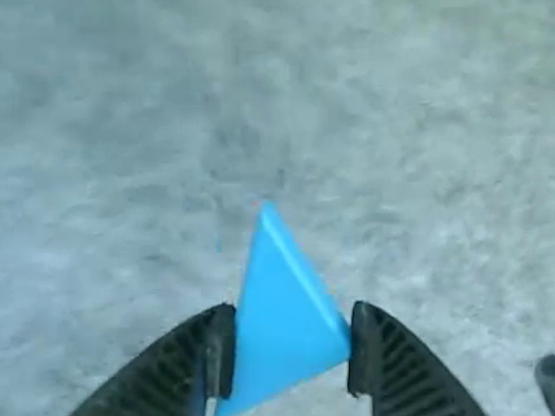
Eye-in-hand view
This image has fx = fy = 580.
Query: Need the farther of the blue triangle at pixel (275, 276) and the surface at (523, 65) from the camera. Answer in a sentence.
Result: I'd go with the surface at (523, 65).
Query: How distant is the blue triangle at pixel (275, 276) from the surface at (101, 369)? A rough figure will do. Tell me briefly.
Result: Looks like 8 centimeters.
Query: Taking depth into account, what's the distance between the surface at (523, 65) and the surface at (101, 154)? A rough figure will do. Tell me briefly.
Result: Around 12 centimeters.
Query: How far is the surface at (101, 154) from where the picture was taken? A rough figure will do. Tell me briefly.
Result: Roughly 17 centimeters.
Query: Range to the surface at (101, 369)? A rough figure will do. Answer in a sentence.
Result: The depth is 17 centimeters.
